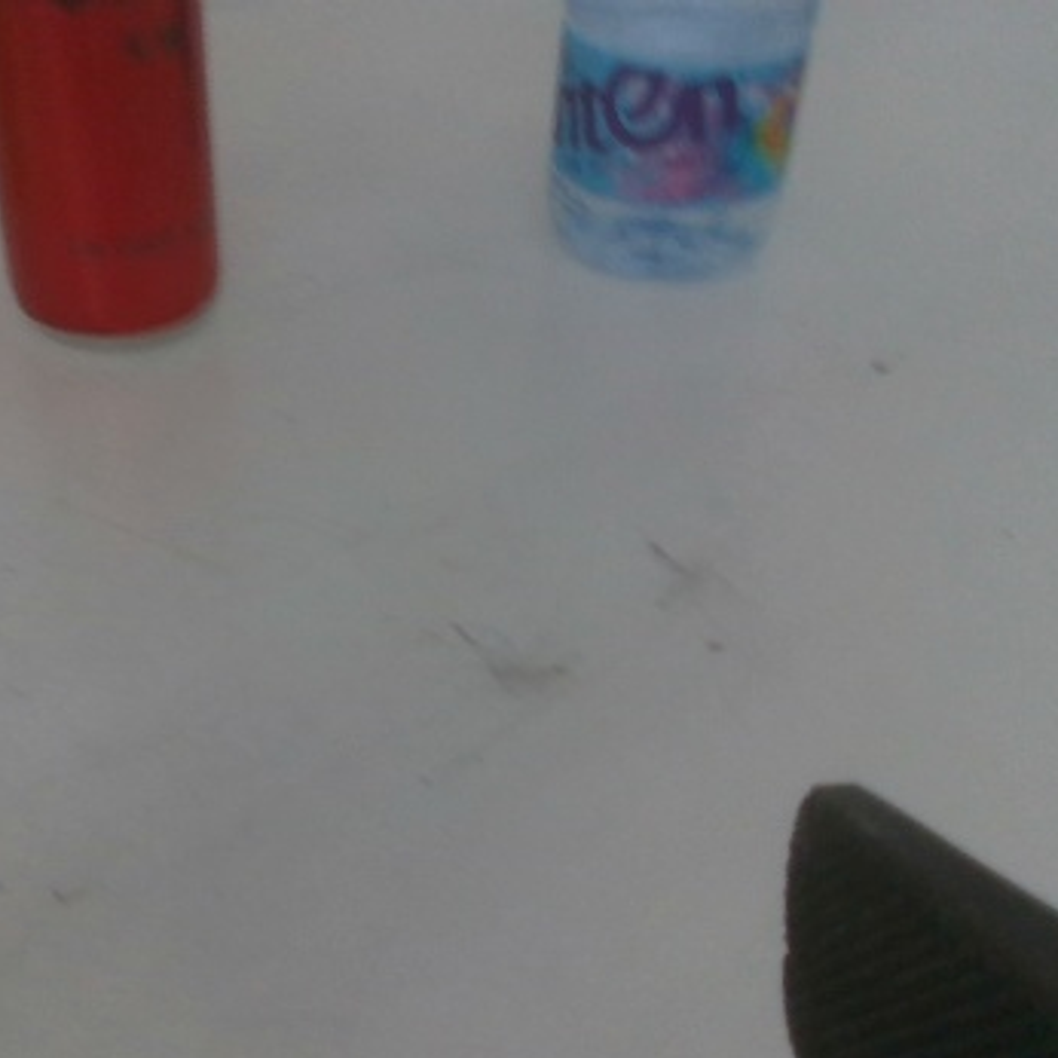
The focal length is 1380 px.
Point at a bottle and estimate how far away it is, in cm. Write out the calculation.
Position in the image: (683, 65)
Edge pixels: (554, 129), (789, 143)
Apparent size = sqrt((789 - 554)^2 + (143 - 129)^2) = 235 px
Real size ≈ 6.1 cm
Distance = focal length * real size / apparent size = 1380 * 6.1 / 235 = 35.8 cm
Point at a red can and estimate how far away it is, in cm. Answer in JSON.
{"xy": [84, 62], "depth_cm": 31.6}
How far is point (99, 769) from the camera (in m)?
0.252
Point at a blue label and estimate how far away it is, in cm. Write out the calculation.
Position in the image: (674, 136)
Edge pixels: (558, 112), (789, 140)
Apparent size = sqrt((789 - 558)^2 + (140 - 112)^2) = 233 px
Real size ≈ 6.0 cm
Distance = focal length * real size / apparent size = 1380 * 6.0 / 233 = 35.5 cm
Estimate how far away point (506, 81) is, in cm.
52.1
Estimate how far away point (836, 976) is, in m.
0.107
